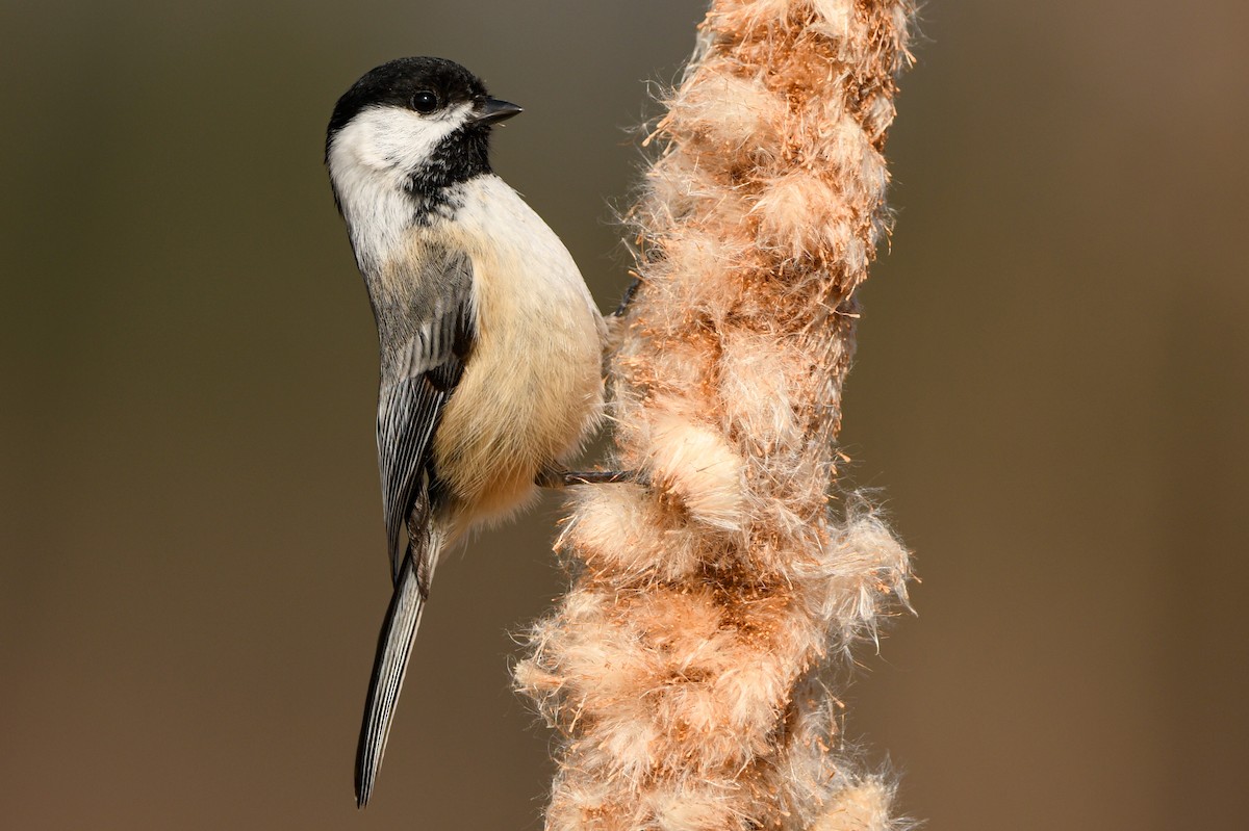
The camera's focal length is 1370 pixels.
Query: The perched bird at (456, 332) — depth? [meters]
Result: 0.228
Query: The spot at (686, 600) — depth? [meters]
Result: 0.164
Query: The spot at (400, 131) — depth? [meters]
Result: 0.230
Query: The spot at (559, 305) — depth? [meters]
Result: 0.220
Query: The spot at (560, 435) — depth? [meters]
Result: 0.226
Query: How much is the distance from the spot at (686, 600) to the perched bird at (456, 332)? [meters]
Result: 0.081
